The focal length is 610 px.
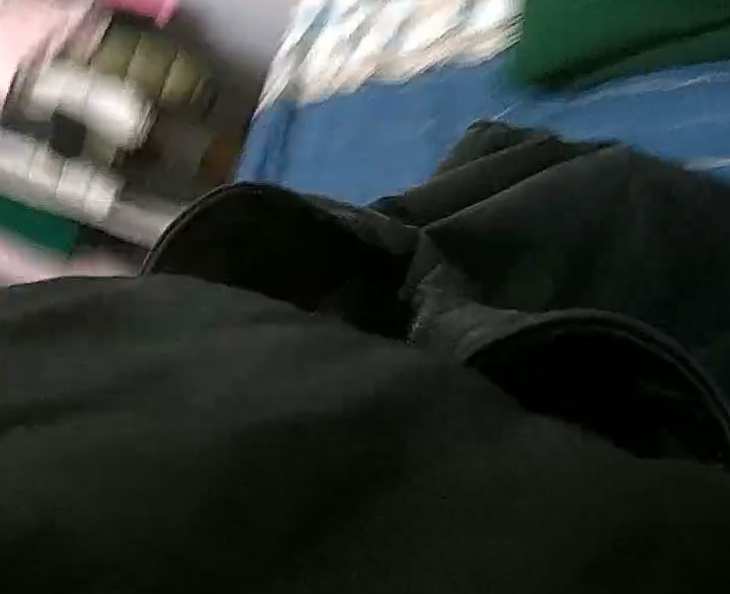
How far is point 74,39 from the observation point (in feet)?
5.645

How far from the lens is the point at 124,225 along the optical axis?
189.1 cm

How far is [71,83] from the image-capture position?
1.674 metres

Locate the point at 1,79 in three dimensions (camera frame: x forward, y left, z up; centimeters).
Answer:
(169.7, 124.1, 70.6)

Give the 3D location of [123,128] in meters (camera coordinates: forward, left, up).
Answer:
(1.803, 0.783, 0.527)

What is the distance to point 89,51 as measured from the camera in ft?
5.717

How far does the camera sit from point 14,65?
1.699 metres

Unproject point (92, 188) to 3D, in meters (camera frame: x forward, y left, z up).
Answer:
(1.804, 0.879, 0.336)

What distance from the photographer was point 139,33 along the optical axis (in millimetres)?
1826

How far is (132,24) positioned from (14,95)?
46.3 cm

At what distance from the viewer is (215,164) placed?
6.994ft

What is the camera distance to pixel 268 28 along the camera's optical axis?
1742 millimetres

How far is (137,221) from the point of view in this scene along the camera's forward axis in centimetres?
189.2
